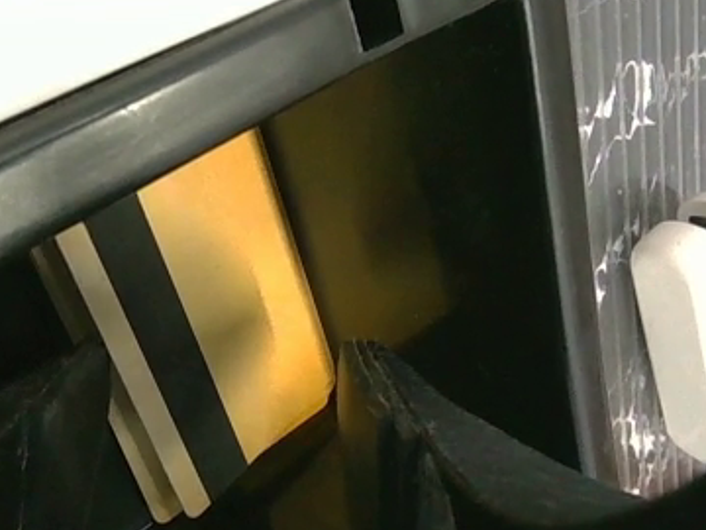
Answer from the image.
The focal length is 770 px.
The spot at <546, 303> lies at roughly 12.7 cm from the camera.
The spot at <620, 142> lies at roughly 27.3 cm from the camera.
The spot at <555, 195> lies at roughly 11.7 cm from the camera.
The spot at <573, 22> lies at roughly 24.3 cm from the camera.
